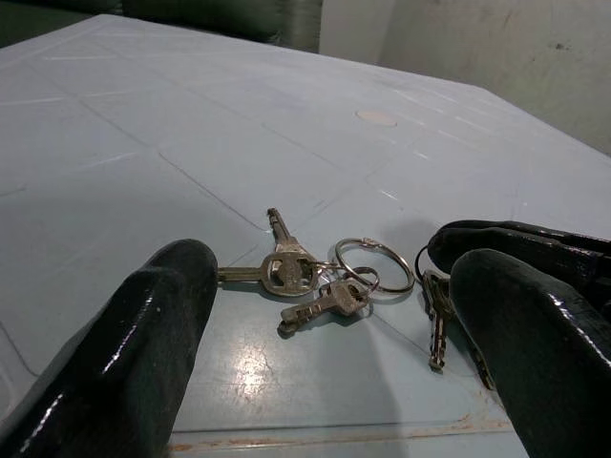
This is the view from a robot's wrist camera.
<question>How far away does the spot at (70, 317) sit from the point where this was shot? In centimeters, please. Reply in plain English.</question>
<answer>12.6 cm or so.</answer>
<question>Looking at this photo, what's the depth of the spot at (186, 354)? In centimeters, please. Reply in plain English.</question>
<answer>8.0 cm.</answer>
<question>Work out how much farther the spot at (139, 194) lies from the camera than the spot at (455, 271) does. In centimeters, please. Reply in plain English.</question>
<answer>I'd say 9.8 cm.</answer>
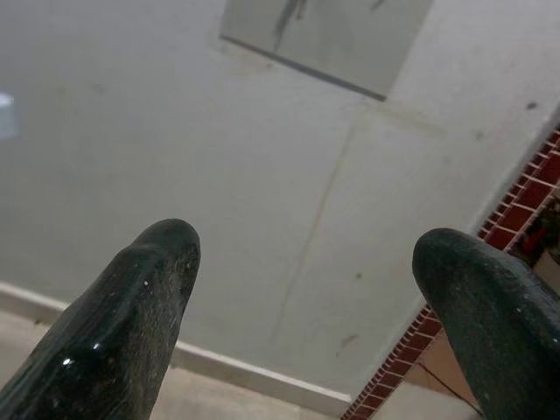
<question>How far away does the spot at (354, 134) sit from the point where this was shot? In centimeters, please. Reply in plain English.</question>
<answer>65.5 cm or so.</answer>
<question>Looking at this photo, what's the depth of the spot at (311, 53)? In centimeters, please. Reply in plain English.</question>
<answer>59.1 cm.</answer>
